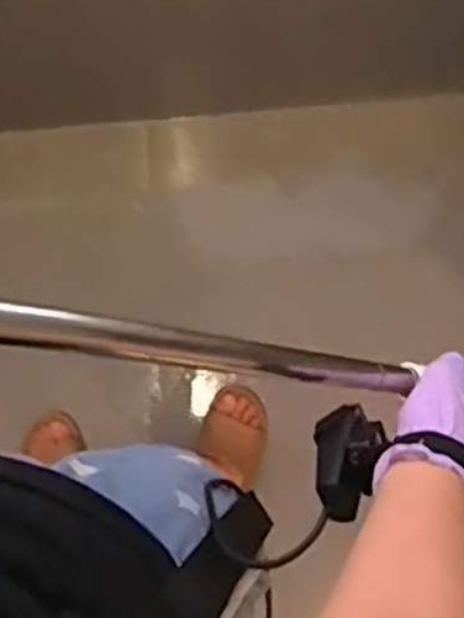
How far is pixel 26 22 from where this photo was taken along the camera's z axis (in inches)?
40.78

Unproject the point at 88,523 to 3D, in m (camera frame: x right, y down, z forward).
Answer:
(-0.073, 0.109, 0.431)

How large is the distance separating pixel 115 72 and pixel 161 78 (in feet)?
0.284

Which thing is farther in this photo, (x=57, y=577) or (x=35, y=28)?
(x=35, y=28)

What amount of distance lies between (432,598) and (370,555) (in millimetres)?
45

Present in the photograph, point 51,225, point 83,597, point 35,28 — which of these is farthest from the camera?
point 51,225

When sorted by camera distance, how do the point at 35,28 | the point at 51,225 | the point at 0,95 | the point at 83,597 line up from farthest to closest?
1. the point at 51,225
2. the point at 0,95
3. the point at 35,28
4. the point at 83,597

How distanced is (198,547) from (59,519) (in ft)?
0.311

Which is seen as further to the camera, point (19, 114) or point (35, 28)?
point (19, 114)

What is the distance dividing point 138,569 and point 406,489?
0.533ft

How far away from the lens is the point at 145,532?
455 mm

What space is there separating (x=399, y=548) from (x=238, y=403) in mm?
887

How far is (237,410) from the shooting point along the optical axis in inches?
51.64

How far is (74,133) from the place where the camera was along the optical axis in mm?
1812

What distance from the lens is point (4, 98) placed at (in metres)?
1.230

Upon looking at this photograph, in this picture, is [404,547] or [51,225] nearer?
[404,547]

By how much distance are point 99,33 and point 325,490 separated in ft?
2.610

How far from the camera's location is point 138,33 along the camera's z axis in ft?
3.685

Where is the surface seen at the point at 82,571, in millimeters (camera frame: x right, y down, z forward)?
(-70, 123, 397)

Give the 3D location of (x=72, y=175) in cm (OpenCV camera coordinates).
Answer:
(-36.5, -30.7, 186.2)

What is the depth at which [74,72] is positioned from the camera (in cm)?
118.7

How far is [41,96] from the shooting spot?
4.105ft

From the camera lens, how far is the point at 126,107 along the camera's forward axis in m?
1.321
